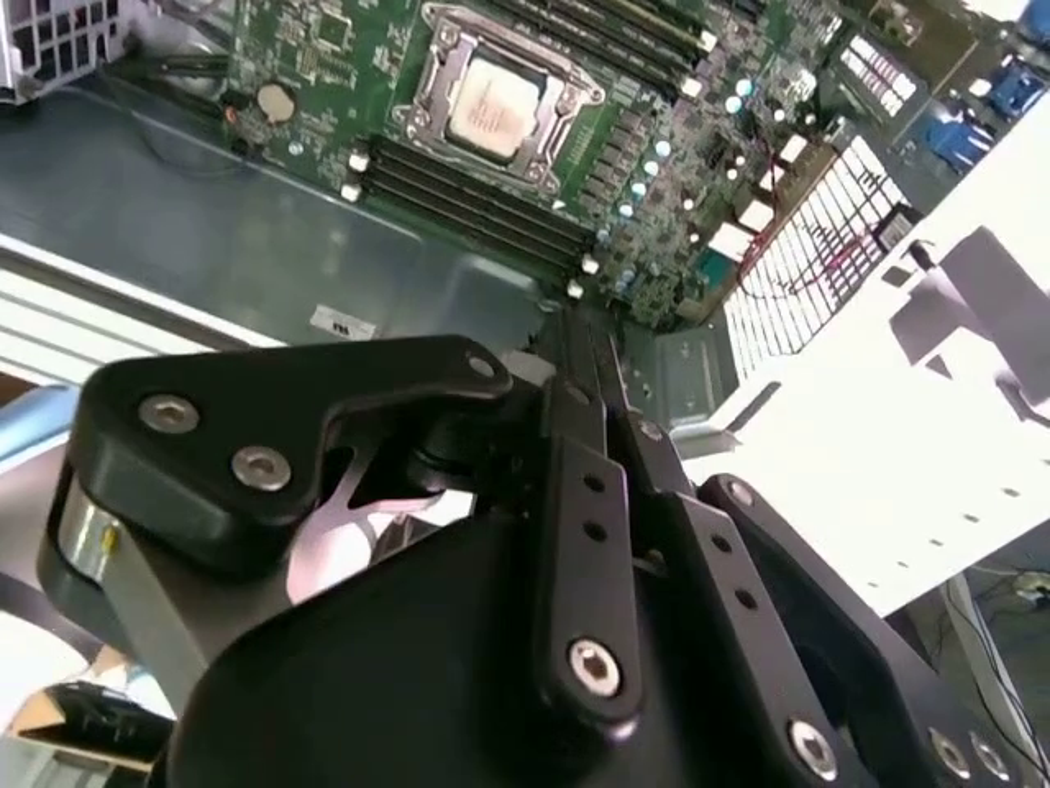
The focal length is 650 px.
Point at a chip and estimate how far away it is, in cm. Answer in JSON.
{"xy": [497, 102], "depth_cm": 34.8}
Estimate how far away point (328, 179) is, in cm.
39.7
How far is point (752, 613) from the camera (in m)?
0.082
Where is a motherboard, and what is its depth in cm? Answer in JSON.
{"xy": [581, 140], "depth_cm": 36.4}
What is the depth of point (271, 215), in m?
0.365
